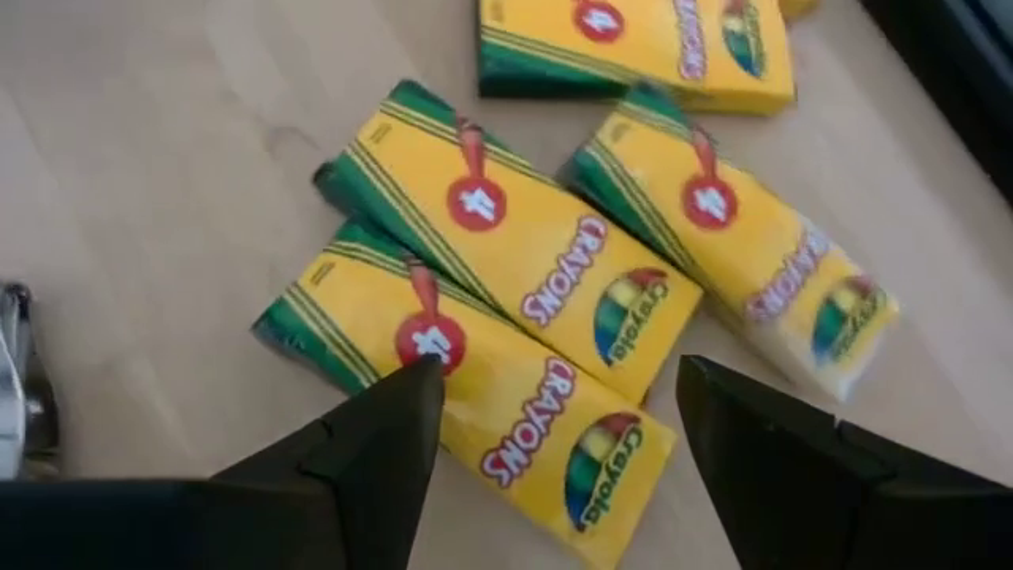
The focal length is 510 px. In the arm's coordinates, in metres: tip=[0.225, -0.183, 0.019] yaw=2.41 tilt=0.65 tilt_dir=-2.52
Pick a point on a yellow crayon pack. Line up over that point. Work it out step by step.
Yellow crayon pack: at (557, 442)
Spot straight below the gripper: (547, 379)
Error right in the picture ≈ 0.003 m
Error up in the picture ≈ -0.014 m
Picture right, in the arm's axes = (cos(yaw), sin(yaw)) = (cos(2.41), sin(2.41)) = (-0.744, 0.668)
Picture up, in the arm's axes = (-sin(yaw), cos(yaw)) = (-0.668, -0.744)
Move = error right × picture right + error up × picture up = 0.003 × (-0.744, 0.668) + (-0.014) × (-0.668, -0.744) = (0.007, 0.012) m
New position = tip + move = (0.225, -0.183) + (0.007, 0.012) = (0.232, -0.171) m
Length of the move = √(0.007² + 0.012²) = 0.014 m
Lined up before the move (within 0.02 m)? 0.014 < 0.02, so yes
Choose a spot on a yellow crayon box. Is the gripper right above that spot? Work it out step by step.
Yellow crayon box: at (428, 176)
Spot straight below the gripper: (547, 379)
Error right in the picture ≈ -0.030 m
Error up in the picture ≈ 0.050 m
Picture right, in the arm's axes = (cos(yaw), sin(yaw)) = (cos(2.41), sin(2.41)) = (-0.744, 0.668)
Picture up, in the arm's axes = (-sin(yaw), cos(yaw)) = (-0.668, -0.744)
Move = error right × picture right + error up × picture up = -0.030 × (-0.744, 0.668) + 0.050 × (-0.668, -0.744) = (-0.011, -0.057) m
New position = tip + move = (0.225, -0.183) + (-0.011, -0.057) = (0.214, -0.240) m
Length of the move = √((-0.011)² + (-0.057)²) = 0.058 m
Lined up (within 0.02 m)? 0.058 ≥ 0.02, so no
